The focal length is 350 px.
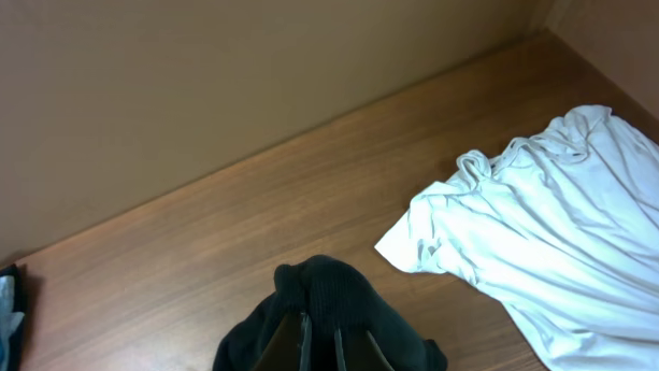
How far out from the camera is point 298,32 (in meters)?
0.526

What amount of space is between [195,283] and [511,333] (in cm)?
51.9

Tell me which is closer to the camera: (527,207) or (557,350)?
(557,350)

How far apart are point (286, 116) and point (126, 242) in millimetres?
419

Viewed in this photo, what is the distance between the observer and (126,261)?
68.7 centimetres

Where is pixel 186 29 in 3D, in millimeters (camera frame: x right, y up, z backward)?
(-191, 208, -459)

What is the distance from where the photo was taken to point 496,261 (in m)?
0.523

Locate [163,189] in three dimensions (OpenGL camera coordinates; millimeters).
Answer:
(-350, -9, -732)

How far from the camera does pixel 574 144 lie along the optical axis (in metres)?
0.574

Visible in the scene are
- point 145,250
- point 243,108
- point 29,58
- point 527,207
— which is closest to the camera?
point 29,58

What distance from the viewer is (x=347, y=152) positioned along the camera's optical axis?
0.688 metres

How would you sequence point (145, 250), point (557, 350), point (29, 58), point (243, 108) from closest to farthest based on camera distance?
1. point (29, 58)
2. point (557, 350)
3. point (243, 108)
4. point (145, 250)

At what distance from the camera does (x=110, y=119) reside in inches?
21.08

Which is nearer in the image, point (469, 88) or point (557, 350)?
point (557, 350)

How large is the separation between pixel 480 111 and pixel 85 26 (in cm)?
63.5

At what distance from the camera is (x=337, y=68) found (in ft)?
2.015

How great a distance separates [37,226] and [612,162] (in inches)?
41.10

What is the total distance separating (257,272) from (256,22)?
40.5 centimetres

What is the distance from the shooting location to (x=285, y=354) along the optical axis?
61mm

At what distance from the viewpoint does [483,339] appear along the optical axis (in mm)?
489

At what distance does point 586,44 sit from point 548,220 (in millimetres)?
374

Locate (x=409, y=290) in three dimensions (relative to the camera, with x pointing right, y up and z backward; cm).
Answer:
(12.3, -16.3, -54.2)
